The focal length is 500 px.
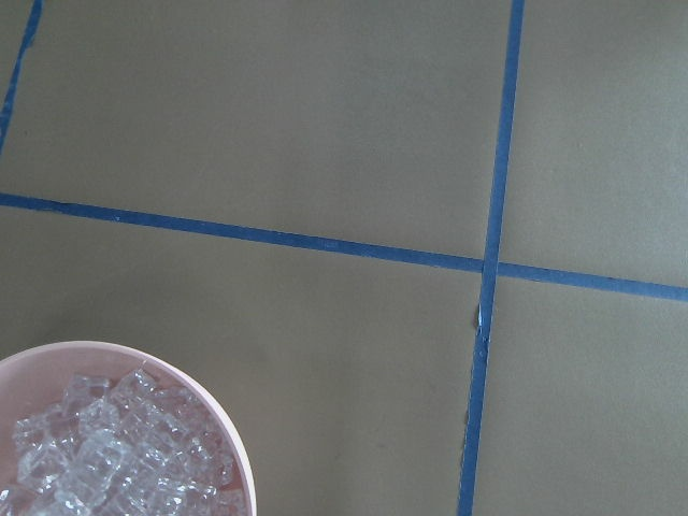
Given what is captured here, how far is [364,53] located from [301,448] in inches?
12.33

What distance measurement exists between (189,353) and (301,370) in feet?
0.278

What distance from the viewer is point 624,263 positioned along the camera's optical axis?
1.224 ft

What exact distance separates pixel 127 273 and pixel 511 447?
313 millimetres

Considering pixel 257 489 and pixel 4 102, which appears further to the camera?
pixel 4 102

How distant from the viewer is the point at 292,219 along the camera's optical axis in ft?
1.268

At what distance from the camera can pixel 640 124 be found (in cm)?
39.1

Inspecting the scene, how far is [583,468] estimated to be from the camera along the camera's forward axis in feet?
1.149

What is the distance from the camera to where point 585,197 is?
15.06 inches

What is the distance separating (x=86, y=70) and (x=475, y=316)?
374 mm

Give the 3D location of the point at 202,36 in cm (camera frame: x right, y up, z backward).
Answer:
(-11.9, 18.4, -41.6)

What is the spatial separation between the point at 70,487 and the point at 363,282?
0.762ft

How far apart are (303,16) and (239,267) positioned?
217 millimetres

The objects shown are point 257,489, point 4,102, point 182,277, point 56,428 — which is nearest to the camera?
point 56,428

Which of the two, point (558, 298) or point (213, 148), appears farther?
point (213, 148)

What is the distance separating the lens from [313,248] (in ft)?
1.254

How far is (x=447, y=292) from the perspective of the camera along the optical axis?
0.373 metres

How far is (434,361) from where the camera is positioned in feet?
1.198

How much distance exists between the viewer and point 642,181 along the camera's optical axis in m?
0.384

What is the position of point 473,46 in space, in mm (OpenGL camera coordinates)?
(105, 172, -406)

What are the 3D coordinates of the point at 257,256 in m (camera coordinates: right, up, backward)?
(-0.068, 0.000, -0.382)

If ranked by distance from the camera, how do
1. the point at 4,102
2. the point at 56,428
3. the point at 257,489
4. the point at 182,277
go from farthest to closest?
the point at 4,102
the point at 182,277
the point at 257,489
the point at 56,428
